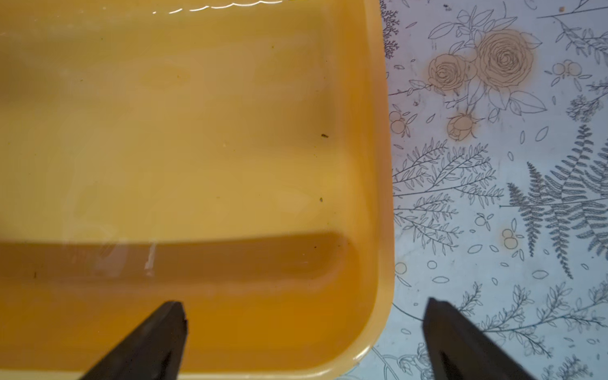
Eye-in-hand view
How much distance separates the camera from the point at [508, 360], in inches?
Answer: ~2.9 in
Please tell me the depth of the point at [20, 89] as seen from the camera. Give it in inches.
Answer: ~9.1 in
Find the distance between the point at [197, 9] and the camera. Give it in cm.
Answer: ~21.1 cm
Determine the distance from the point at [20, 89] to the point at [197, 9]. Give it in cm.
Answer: ~17.2 cm
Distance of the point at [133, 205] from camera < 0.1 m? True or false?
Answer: false
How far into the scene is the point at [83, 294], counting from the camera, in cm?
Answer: ~22.5 cm
